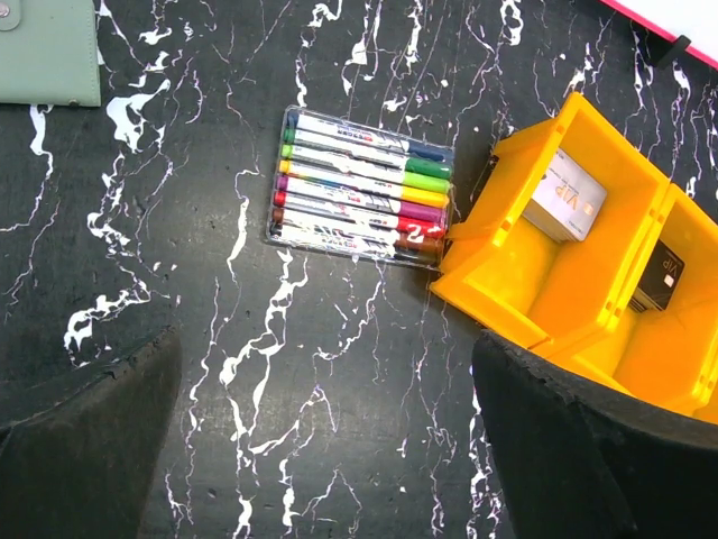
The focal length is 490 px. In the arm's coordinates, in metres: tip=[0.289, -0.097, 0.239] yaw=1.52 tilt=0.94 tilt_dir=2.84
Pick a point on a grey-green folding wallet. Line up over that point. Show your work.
Grey-green folding wallet: pixel (7, 51)
Spot straight below the gripper: (230, 304)
Offset right in the picture ≈ -0.142 m
Offset up in the picture ≈ 0.160 m
Picture right, in the arm's axes = (cos(yaw), sin(yaw)) = (cos(1.52), sin(1.52)) = (0.051, 0.999)
Picture up, in the arm's axes = (-sin(yaw), cos(yaw)) = (-0.999, 0.051)
Move = offset right × picture right + offset up × picture up = -0.142 × (0.051, 0.999) + 0.160 × (-0.999, 0.051) = (-0.167, -0.134) m
Target = tip + move = (0.289, -0.097) + (-0.167, -0.134) = (0.122, -0.231) m
Length of the move = √((-0.167)² + (-0.134)²) = 0.214 m
Lined up to begin with (within 0.02 m)? 0.214 ≥ 0.02, so no
